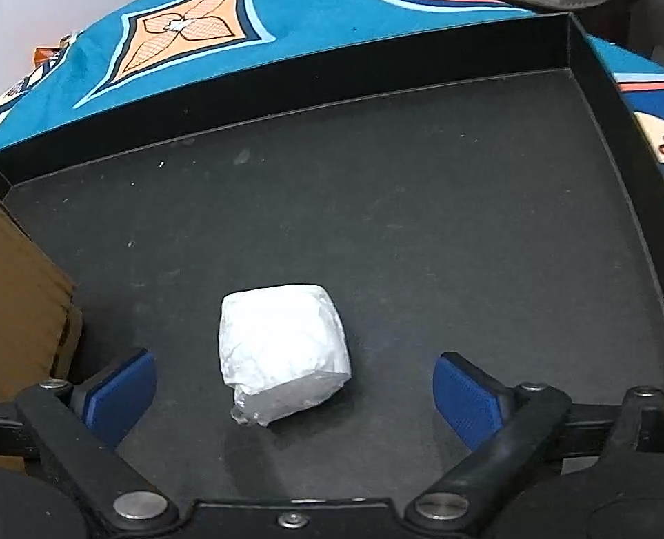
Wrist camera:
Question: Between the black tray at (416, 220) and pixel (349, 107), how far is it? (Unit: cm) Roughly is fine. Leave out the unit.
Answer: 9

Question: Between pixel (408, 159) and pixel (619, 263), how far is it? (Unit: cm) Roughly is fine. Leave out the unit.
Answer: 11

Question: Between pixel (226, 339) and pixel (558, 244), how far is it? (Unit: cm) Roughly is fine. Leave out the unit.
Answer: 13

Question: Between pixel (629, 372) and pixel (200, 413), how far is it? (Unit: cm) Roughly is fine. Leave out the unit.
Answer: 16

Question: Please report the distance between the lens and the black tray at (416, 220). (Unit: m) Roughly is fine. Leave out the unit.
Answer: 0.21

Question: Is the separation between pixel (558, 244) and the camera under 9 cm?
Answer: Nope

